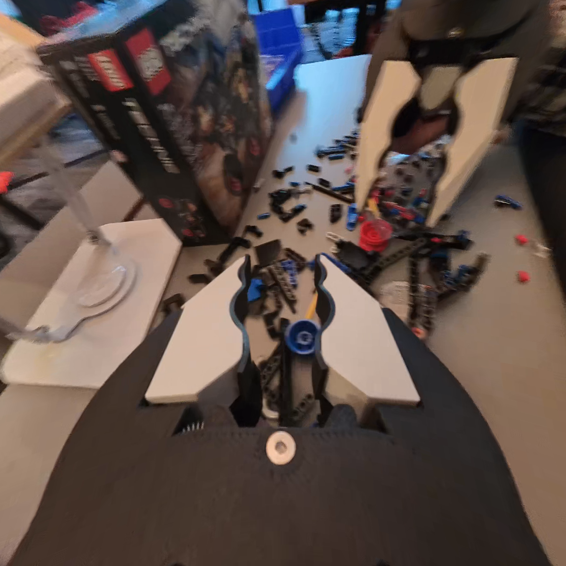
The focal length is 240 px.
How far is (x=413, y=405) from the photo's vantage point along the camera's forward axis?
0.061 m

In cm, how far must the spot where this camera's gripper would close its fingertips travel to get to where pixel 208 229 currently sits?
15.8

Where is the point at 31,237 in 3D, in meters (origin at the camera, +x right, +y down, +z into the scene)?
(-1.831, -0.329, 1.726)

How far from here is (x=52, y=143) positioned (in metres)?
2.569

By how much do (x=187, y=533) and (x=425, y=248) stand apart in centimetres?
21.3

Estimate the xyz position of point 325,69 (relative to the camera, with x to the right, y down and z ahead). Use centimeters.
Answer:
(9.1, -46.2, 51.3)

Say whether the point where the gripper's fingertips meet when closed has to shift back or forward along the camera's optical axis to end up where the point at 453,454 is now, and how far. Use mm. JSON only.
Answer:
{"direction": "back", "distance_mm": 100}

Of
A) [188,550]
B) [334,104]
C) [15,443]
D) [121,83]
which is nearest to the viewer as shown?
[188,550]

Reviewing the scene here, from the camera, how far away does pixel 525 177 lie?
0.260m

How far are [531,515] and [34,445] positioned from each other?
37.4 centimetres

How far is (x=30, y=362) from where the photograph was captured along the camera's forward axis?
25.6cm

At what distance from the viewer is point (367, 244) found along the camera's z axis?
243 millimetres

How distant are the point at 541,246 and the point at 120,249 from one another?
0.472 meters

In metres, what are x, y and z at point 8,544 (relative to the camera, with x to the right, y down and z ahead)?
(-0.206, 0.196, 0.178)

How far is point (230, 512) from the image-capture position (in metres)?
0.041

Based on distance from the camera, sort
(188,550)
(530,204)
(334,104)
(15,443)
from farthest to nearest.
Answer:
(334,104) > (530,204) > (15,443) > (188,550)

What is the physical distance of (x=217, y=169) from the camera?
255 mm

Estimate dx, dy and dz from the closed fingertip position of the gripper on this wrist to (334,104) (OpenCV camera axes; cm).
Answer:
(9.2, -30.5, 27.5)

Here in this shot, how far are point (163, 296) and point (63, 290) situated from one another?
146 mm

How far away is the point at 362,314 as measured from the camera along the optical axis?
0.293ft

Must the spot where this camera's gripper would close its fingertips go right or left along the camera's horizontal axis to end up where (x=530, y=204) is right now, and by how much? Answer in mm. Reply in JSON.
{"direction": "right", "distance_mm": 253}

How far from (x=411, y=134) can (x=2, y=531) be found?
0.461 metres

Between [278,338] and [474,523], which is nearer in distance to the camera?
[474,523]

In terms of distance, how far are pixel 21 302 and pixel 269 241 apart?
13.40 inches

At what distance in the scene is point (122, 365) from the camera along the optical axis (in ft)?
0.232

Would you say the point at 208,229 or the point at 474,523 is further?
the point at 208,229

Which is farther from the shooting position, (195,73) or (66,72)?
(195,73)
